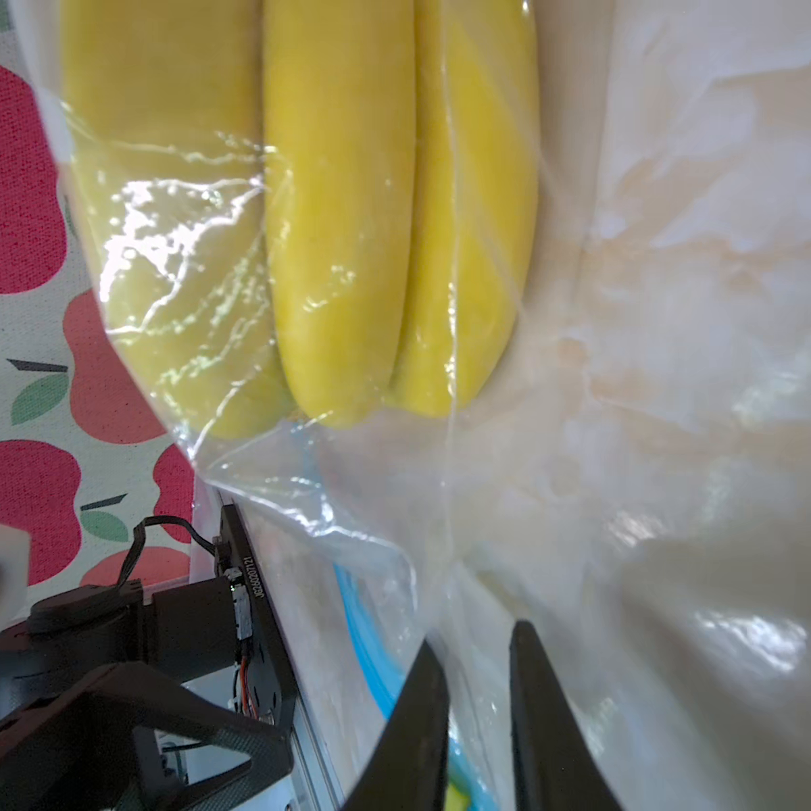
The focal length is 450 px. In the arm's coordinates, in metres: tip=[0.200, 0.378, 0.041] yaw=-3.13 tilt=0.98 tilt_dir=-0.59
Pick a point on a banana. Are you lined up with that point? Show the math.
Banana: at (341, 210)
Spot straight below the gripper: (563, 614)
Error right in the picture ~ -0.013 m
Error up in the picture ~ 0.085 m
Picture right, in the arm's axes = (cos(yaw), sin(yaw)) = (cos(-3.13), sin(-3.13)) = (-1.000, -0.012)
Picture up, in the arm's axes = (-sin(yaw), cos(yaw)) = (0.012, -1.000)
Move = error right * picture right + error up * picture up = -0.013 * (-1.000, -0.012) + 0.085 * (0.012, -1.000) = (0.014, -0.085) m
Goal = tip + move = (0.200, 0.378) + (0.014, -0.085) = (0.214, 0.293) m
Distance to move = sqrt(0.014**2 + (-0.085)**2) = 0.086 m
Lined up (within 0.02 m)? 0.086 >= 0.02, so no
